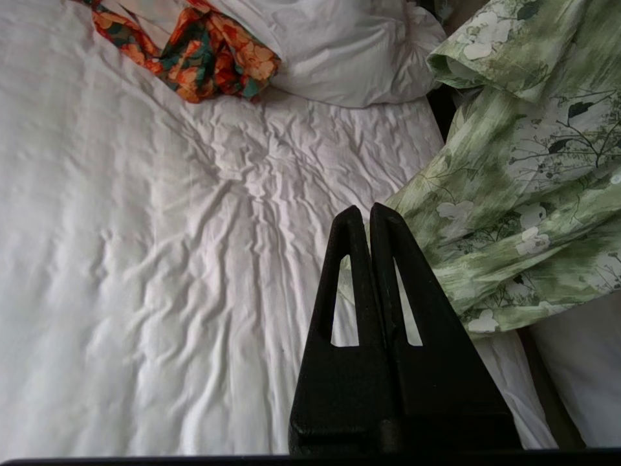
How far into the scene is point <117, 296>, counting from the camera, in centimetres? Just the number.
Answer: 62.5
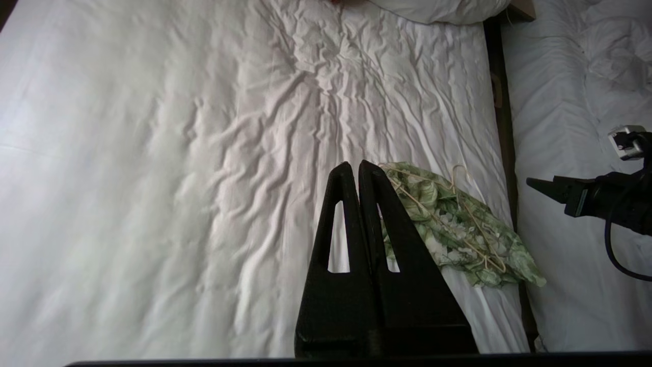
How far into the scene is point <190, 226>, counting from the camera, in centimetres? Just the number.
Answer: 53.6
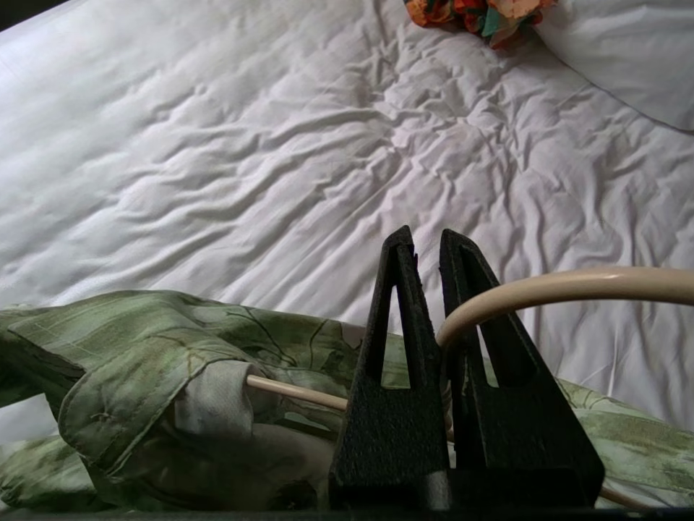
How far into the scene is point <98, 115>, counting from the camera, in centimetres? Just the number.
Answer: 66.6
